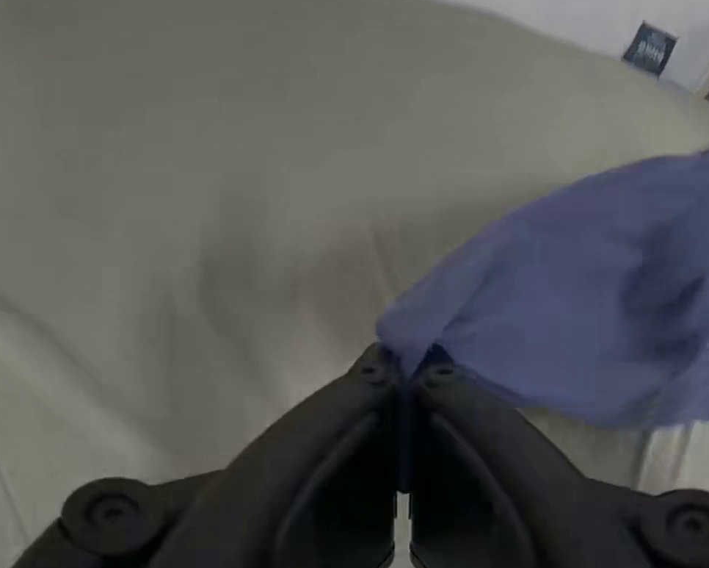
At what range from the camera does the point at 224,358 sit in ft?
1.011

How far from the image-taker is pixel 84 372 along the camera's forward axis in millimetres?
273

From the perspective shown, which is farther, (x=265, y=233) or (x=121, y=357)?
(x=265, y=233)

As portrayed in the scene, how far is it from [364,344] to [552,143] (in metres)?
0.429

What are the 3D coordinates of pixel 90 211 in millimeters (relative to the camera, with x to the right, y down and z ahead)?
(-242, -50, 332)

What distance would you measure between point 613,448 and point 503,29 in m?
0.873

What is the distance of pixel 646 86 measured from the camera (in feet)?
2.687

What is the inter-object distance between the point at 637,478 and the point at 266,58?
0.654m

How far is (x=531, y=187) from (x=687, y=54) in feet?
3.562

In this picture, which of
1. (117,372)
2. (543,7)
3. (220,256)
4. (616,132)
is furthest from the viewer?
(543,7)

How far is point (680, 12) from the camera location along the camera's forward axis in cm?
76.0

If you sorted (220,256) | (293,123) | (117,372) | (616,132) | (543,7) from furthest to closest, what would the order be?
1. (543,7)
2. (616,132)
3. (293,123)
4. (220,256)
5. (117,372)

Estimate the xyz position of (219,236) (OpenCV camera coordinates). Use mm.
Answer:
(-119, -38, 354)

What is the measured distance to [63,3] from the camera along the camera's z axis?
470 mm

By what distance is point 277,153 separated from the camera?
0.414 metres

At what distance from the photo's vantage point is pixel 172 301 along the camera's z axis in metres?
0.318

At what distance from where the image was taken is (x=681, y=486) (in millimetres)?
313

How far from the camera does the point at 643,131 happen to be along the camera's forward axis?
25.60 inches

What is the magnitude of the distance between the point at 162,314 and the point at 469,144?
0.403 m

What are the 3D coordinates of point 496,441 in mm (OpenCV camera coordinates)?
(26, 32, 76)

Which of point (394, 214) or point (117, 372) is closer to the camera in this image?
point (117, 372)

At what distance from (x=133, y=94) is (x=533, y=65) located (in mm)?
723

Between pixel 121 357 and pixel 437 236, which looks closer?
pixel 121 357
